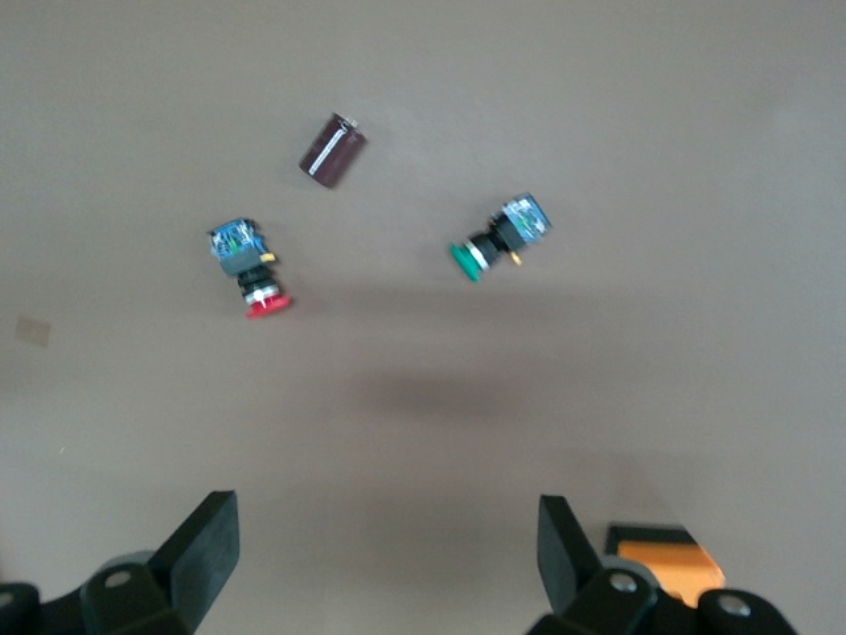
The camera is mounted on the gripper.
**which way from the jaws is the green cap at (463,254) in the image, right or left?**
right

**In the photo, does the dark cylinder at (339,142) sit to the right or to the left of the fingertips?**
left

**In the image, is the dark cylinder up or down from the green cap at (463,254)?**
up

